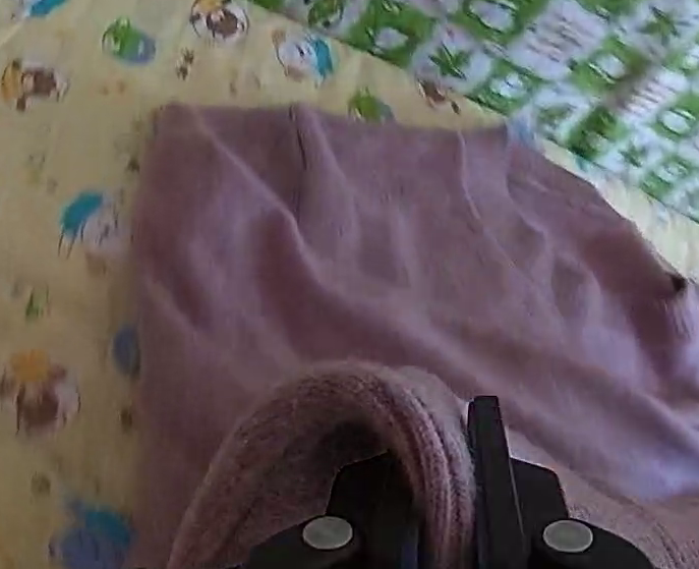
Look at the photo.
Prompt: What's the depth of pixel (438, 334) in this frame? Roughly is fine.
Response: approximately 27 centimetres

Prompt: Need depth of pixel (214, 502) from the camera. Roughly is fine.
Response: approximately 11 centimetres

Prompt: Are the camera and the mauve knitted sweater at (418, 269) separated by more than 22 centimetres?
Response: yes

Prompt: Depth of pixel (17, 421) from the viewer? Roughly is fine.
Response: approximately 19 centimetres

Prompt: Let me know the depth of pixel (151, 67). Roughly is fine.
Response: approximately 26 centimetres

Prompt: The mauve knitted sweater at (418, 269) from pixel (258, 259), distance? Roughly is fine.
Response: approximately 8 centimetres

